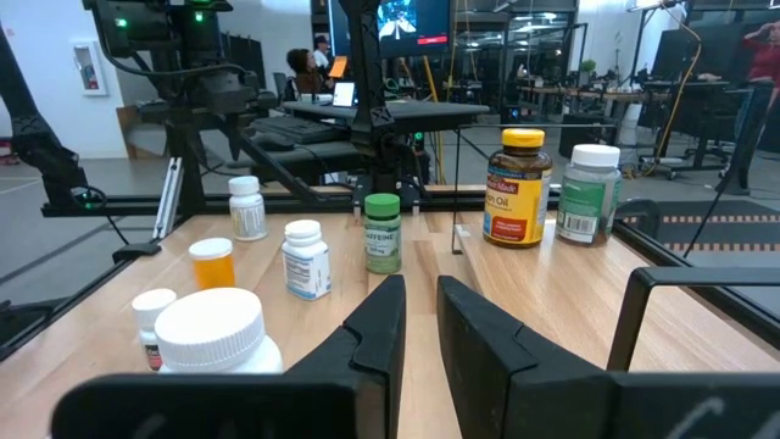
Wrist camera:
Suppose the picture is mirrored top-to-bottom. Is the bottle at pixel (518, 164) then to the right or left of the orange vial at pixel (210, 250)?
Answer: Right.
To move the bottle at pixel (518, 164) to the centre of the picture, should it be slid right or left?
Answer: Left.
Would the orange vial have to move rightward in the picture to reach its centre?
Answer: Yes.
